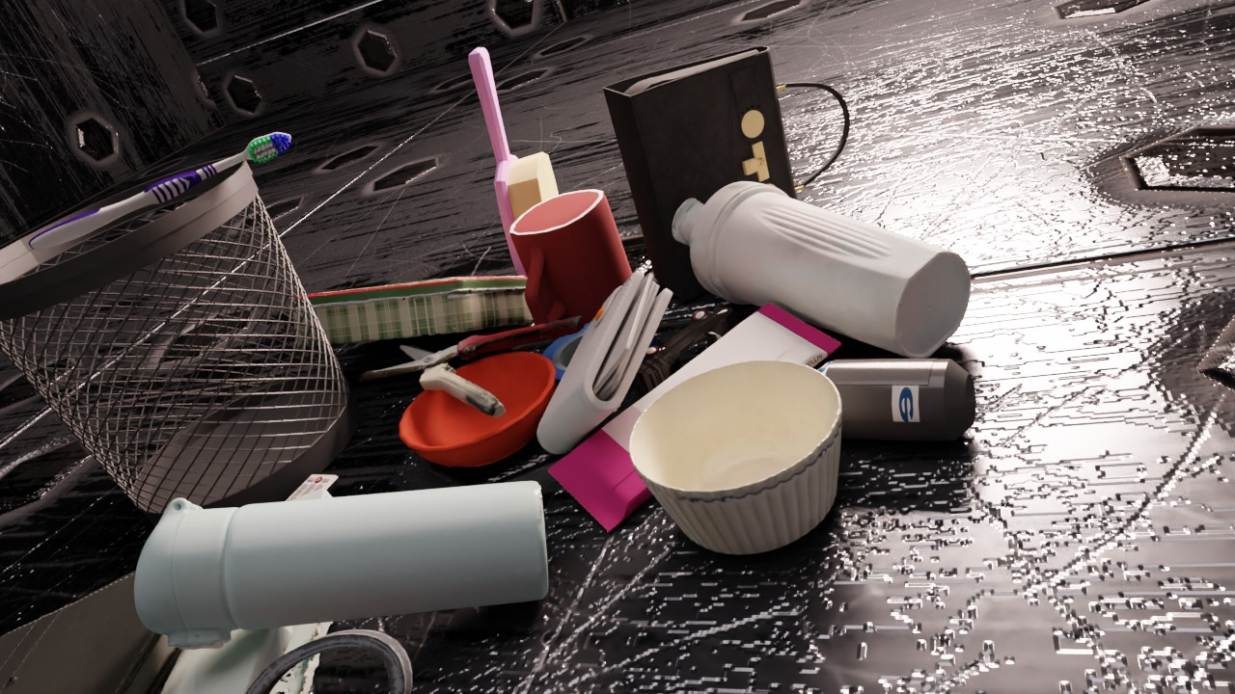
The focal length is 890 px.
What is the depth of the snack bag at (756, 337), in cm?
57.1
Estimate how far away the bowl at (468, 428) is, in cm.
65.3
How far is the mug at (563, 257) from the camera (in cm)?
76.5
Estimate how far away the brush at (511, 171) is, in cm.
85.3
